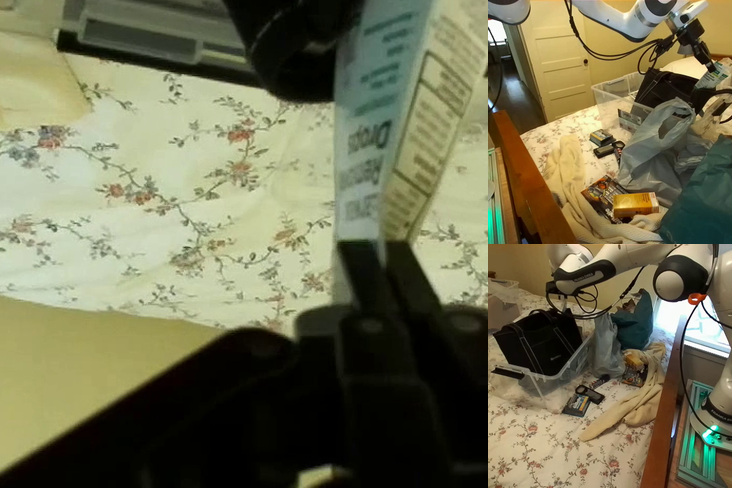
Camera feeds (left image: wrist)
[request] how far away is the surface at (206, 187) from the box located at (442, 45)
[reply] about 57.3 centimeters
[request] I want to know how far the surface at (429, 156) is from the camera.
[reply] about 16.2 centimeters
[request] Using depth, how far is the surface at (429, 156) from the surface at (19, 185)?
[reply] about 59.4 centimeters
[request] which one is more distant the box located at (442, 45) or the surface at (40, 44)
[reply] the surface at (40, 44)
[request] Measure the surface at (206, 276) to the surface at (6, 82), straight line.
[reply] about 35.1 centimeters
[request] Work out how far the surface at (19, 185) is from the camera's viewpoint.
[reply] about 70.3 centimeters
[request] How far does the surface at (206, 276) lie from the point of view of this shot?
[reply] about 87.0 centimeters
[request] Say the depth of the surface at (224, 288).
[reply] about 89.6 centimeters
